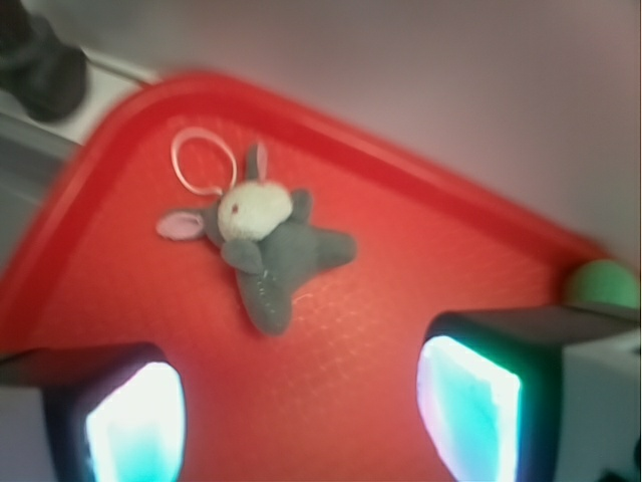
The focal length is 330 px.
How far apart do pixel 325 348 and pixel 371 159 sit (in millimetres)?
100

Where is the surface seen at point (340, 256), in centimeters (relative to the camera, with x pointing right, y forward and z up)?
(1.5, 14.3, -0.5)

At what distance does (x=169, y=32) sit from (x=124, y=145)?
0.062 meters

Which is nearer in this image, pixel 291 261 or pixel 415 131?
pixel 291 261

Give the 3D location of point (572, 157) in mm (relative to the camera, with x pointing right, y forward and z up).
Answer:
(130, 151, 43)

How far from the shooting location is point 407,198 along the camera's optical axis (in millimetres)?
184

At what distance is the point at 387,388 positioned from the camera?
0.158m

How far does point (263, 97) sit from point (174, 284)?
0.342 ft

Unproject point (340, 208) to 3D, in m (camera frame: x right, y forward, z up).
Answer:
(0.019, 0.176, 0.020)

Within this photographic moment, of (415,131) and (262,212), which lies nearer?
(262,212)

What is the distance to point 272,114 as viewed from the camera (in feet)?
0.563

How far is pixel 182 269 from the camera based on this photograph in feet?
0.503

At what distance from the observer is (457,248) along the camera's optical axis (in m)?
0.184

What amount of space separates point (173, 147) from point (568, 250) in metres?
0.227

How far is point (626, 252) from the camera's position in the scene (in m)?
0.182

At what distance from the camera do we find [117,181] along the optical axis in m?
0.158

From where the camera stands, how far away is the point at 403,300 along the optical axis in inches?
6.70

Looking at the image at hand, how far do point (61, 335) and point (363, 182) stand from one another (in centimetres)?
16.4

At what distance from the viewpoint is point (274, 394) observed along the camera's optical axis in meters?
0.147

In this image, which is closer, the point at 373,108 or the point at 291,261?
the point at 291,261
